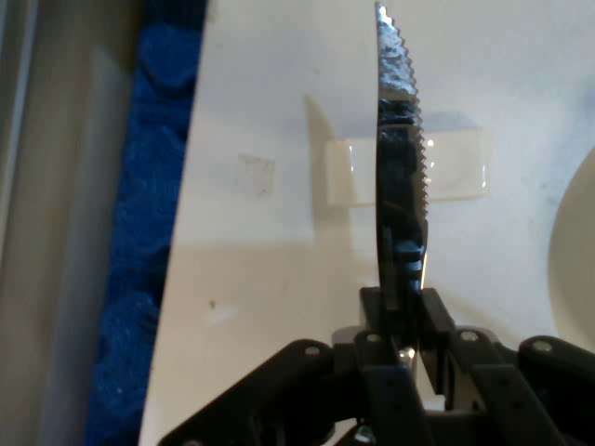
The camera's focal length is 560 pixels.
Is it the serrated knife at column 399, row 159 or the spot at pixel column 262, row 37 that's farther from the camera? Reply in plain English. It would be the spot at pixel column 262, row 37.
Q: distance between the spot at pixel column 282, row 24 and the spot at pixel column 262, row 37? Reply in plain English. The distance is about 1.2cm.
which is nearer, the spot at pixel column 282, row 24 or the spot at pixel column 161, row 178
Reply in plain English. The spot at pixel column 282, row 24.
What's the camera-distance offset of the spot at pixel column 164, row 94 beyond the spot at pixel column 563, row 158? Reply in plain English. Close to 25.6cm.
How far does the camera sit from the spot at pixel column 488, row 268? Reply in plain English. I'd estimate 27.5cm.
